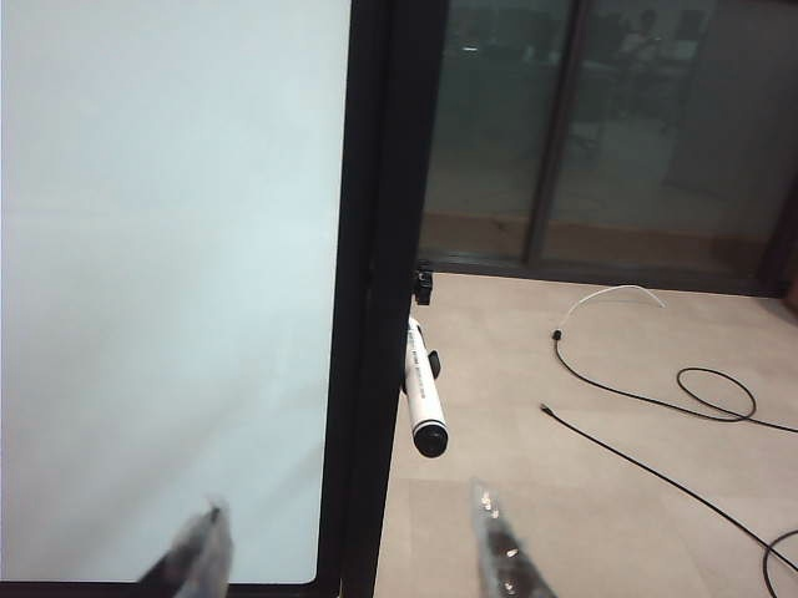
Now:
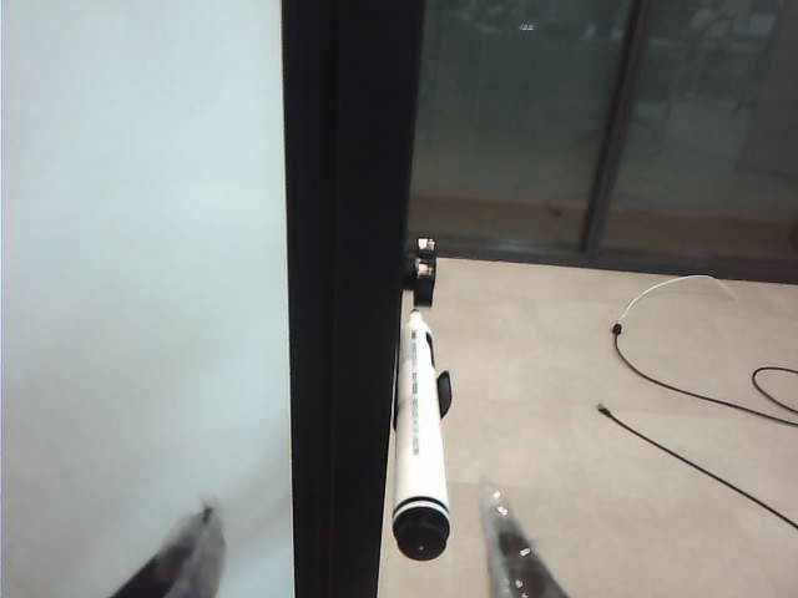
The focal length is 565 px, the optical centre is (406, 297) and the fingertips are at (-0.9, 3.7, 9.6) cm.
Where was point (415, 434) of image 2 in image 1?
[421, 387]
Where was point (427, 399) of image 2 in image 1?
[425, 367]
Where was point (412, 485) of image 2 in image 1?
[423, 414]
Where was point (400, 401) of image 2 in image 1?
[407, 369]
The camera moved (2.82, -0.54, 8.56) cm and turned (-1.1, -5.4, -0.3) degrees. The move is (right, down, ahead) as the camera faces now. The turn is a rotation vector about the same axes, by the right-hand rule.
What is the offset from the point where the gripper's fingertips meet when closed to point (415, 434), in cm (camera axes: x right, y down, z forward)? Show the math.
Match in image 1: (421, 387)
Lens distortion: small
Corrected for the turn = (421, 387) rotated by (1.1, 5.4, 0.3) degrees = (474, 377)
Parallax in x = 474 − 415 = 59 px
Pixels from centre = 474 − 406 = 68 px
Depth = (focal length × move right − pixels from centre × move ahead) ÷ parallax = (565 × 2.82 − 68 × 8.56) ÷ 59 = (1593.3 − 582.08) ÷ 59 = 1011.22 ÷ 59 = 17.1 cm
Right of the camera = (x − centre x) × depth ÷ focal length = (415 − 406) × 17.1 ÷ 565 = 0.3 cm
Down from the camera = (y − centre y) × depth ÷ focal length = (434 − 297) × 17.1 ÷ 565 = 4.1 cm
From the fingertips = (right, down, depth) − fingertips = (0.3, 4.1, 17.1) − (-0.9, 3.7, 9.6) = (1.2, 0.4, 7.5) cm
Between the fingers? no
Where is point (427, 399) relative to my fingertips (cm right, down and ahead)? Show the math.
Match in image 1: (425, 367)
Lens distortion: small
Corrected for the turn = (425, 367) rotated by (1.1, 5.4, 0.3) degrees = (478, 357)
Parallax in x = 478 − 427 = 51 px
Pixels from centre = 478 − 406 = 72 px
Depth = (focal length × move right − pixels from centre × move ahead) ÷ parallax = (565 × 2.82 − 72 × 8.56) ÷ 51 = (1593.3 − 616.32) ÷ 51 = 976.98 ÷ 51 = 19.2 cm
Right of the camera = (x − centre x) × depth ÷ focal length = (427 − 406) × 19.2 ÷ 565 = 0.7 cm
Down from the camera = (y − centre y) × depth ÷ focal length = (399 − 297) × 19.2 ÷ 565 = 3.5 cm
From the fingertips = (right, down, depth) − fingertips = (0.7, 3.5, 19.2) − (-0.9, 3.7, 9.6) = (1.6, -0.2, 9.6) cm
Between the fingers? no
